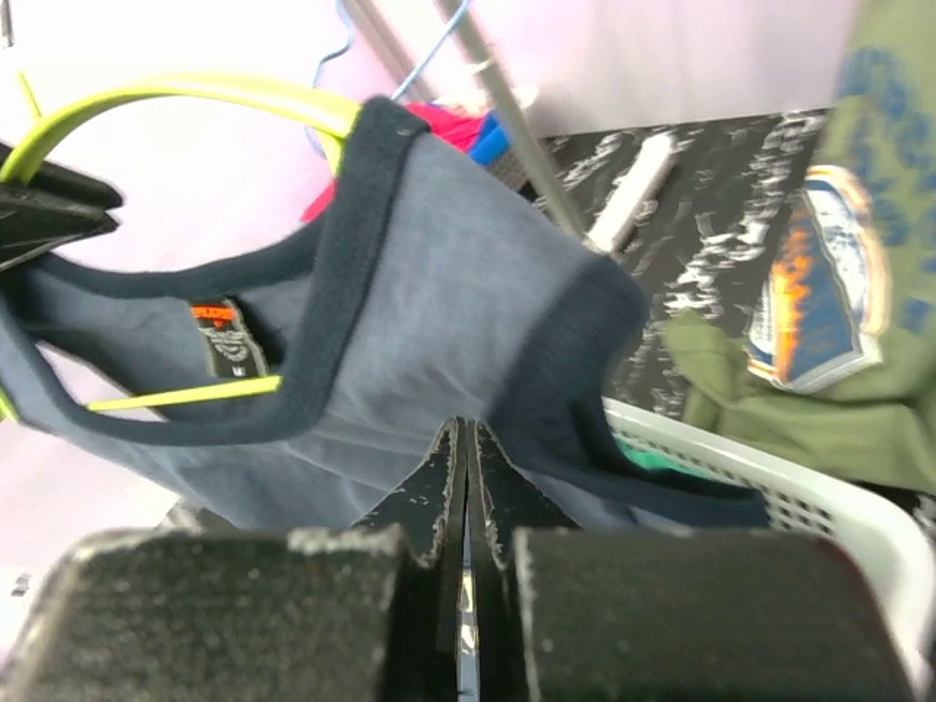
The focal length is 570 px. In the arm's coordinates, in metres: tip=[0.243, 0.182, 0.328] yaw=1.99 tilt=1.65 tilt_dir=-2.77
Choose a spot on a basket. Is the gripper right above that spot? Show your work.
Basket: at (808, 500)
Where the gripper would land: (466, 431)
Gap right in the picture ≈ 0.075 m
Gap up in the picture ≈ 0.066 m (as if seen from straight overhead; perspective puts the point's pixel below the landing spot)
Picture right, in the arm's axes = (cos(yaw), sin(yaw)) = (cos(1.99), sin(1.99)) = (-0.407, 0.913)
Picture up, in the arm's axes = (-sin(yaw), cos(yaw)) = (-0.913, -0.407)
Move = gap right * picture right + gap up * picture up = 0.075 * (-0.407, 0.913) + 0.066 * (-0.913, -0.407) = (-0.091, 0.042) m
New position = tip + move = (0.243, 0.182) + (-0.091, 0.042) = (0.152, 0.224) m
Distance to move = sqrt((-0.091)^2 + 0.042^2) = 0.100 m
Lined up (within 0.02 m)? 0.100 >= 0.02, so no
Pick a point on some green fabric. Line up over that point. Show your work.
Green fabric: at (853, 417)
Where the gripper would land: (466, 431)
Gap right in the picture ≈ 0.116 m
Gap up in the picture ≈ 0.114 m
Picture right, in the arm's axes = (cos(yaw), sin(yaw)) = (cos(1.99), sin(1.99)) = (-0.407, 0.913)
Picture up, in the arm's axes = (-sin(yaw), cos(yaw)) = (-0.913, -0.407)
Move = gap right * picture right + gap up * picture up = 0.116 * (-0.407, 0.913) + 0.114 * (-0.913, -0.407) = (-0.151, 0.060) m
New position = tip + move = (0.243, 0.182) + (-0.151, 0.060) = (0.092, 0.242) m
Distance to move = sqrt((-0.151)^2 + 0.060^2) = 0.162 m
Lined up before the move (within 0.02 m)? 0.162 >= 0.02, so no
